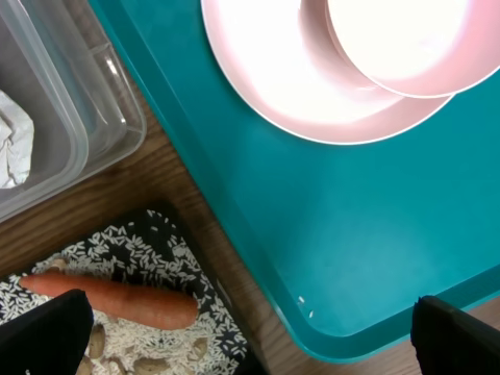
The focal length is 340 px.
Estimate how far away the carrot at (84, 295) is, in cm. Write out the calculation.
True size ≈ 13.1 cm
Edge pixels: (20, 284), (196, 315)
Size in pixels = √((196 - 20)² + (315 - 284)²) = 179 px
Depth = focal length · true size / size in pixels = 340 · 13.1 / 179 = 24.9 cm
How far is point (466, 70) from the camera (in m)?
0.20
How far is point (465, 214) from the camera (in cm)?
26.3
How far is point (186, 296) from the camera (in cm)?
25.7
